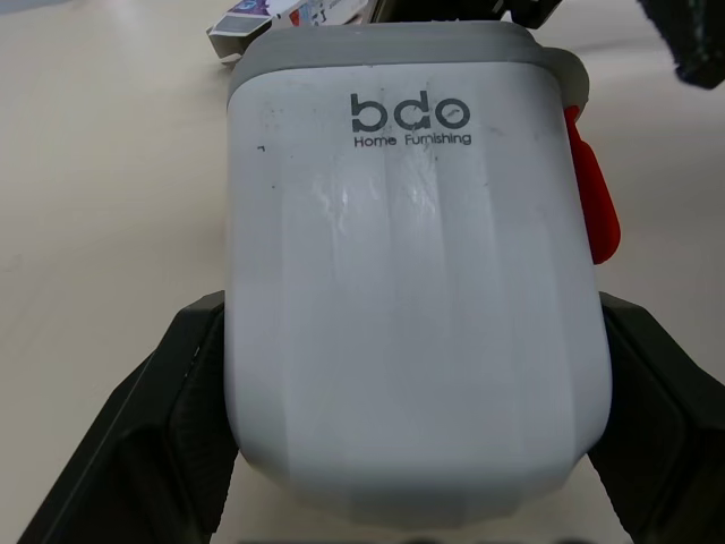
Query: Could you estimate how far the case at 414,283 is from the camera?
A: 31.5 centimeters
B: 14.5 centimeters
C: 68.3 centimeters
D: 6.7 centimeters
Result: D: 6.7 centimeters
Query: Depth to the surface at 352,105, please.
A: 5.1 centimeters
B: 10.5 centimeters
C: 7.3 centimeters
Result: C: 7.3 centimeters
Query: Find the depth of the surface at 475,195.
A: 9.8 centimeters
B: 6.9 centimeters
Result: B: 6.9 centimeters
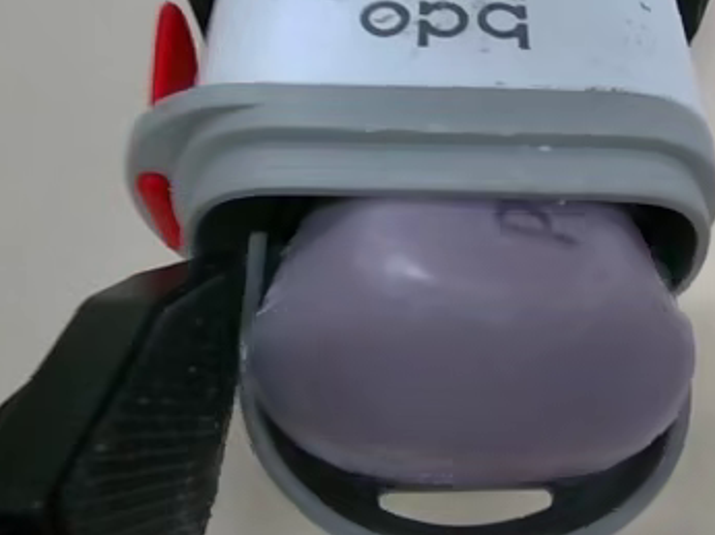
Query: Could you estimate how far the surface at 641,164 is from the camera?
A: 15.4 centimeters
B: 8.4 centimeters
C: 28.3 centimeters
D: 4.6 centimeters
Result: B: 8.4 centimeters
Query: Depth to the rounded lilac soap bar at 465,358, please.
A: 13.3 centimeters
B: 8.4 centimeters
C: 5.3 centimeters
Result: B: 8.4 centimeters
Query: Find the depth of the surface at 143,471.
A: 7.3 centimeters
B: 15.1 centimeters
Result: A: 7.3 centimeters
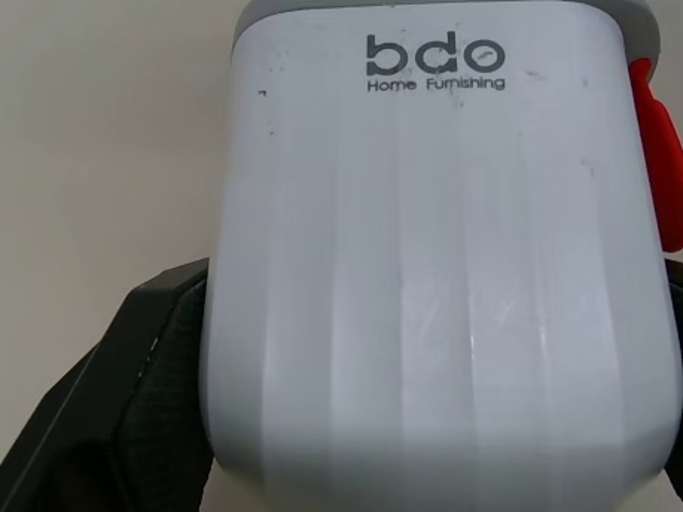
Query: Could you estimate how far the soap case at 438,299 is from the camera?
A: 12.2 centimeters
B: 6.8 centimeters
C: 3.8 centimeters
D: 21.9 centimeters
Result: B: 6.8 centimeters
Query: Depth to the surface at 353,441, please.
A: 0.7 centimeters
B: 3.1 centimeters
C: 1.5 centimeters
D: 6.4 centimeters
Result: D: 6.4 centimeters
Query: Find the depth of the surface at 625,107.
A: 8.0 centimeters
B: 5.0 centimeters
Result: A: 8.0 centimeters
